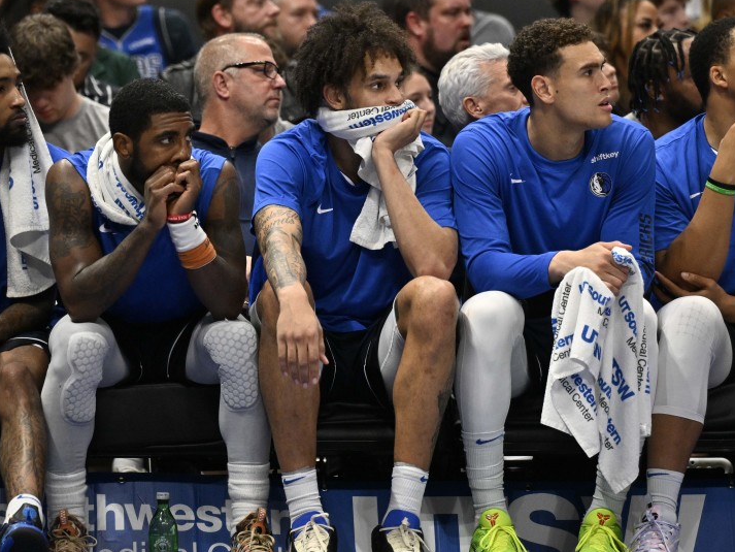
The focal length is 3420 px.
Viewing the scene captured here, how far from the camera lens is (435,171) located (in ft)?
34.1

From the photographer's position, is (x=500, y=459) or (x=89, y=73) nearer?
(x=500, y=459)

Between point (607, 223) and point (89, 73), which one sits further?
point (89, 73)

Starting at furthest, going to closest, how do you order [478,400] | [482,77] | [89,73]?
[89,73], [482,77], [478,400]

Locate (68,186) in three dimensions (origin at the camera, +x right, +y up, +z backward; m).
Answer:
(-0.88, 0.26, -10.09)

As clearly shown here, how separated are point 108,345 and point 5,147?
1.08m

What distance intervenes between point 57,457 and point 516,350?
1.37m

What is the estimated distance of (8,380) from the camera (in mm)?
9915

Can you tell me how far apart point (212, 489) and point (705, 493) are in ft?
4.84

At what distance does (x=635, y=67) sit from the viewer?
11838 millimetres

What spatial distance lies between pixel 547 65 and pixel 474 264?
717 millimetres

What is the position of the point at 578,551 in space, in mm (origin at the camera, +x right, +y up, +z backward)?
(601, -783, -9742)

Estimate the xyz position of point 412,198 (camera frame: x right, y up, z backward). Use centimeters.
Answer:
(13, 22, -994)

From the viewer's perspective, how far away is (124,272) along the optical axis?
31.9 feet

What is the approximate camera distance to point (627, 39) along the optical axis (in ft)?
44.2

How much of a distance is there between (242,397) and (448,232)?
805 millimetres

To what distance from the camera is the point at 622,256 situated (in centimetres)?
963

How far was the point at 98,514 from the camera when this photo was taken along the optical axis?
1015 cm

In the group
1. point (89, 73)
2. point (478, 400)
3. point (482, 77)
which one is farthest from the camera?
point (89, 73)

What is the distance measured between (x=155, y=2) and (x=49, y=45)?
483 cm

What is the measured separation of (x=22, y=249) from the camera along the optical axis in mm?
10503

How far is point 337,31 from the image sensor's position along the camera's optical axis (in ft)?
33.8

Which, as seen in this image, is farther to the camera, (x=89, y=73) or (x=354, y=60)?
(x=89, y=73)
